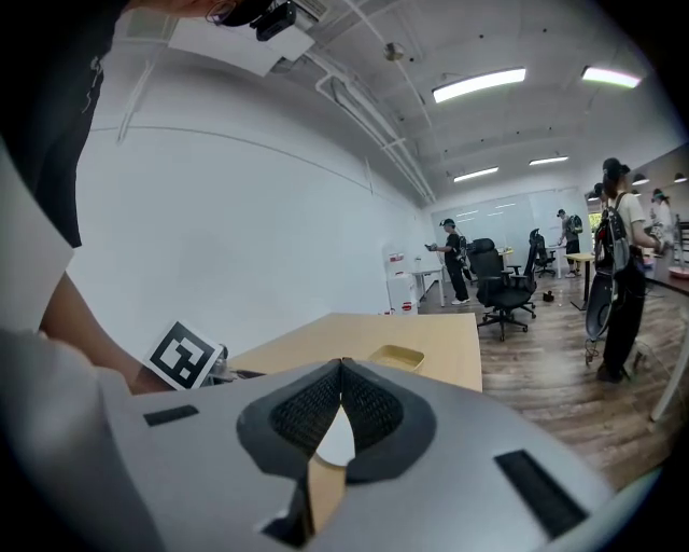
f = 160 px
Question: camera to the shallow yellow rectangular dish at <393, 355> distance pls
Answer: roughly 51.9 centimeters

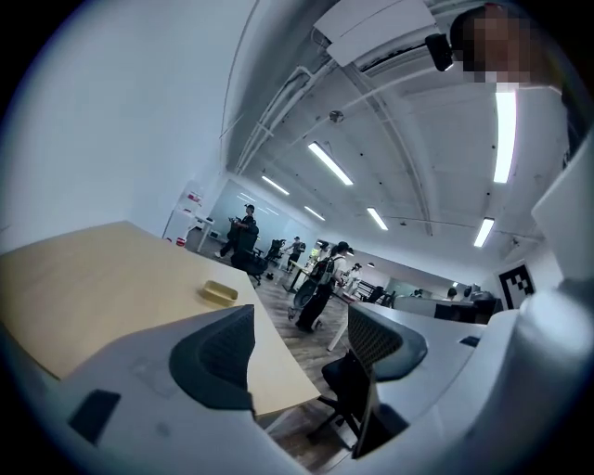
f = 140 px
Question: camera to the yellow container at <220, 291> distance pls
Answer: roughly 60.8 centimeters

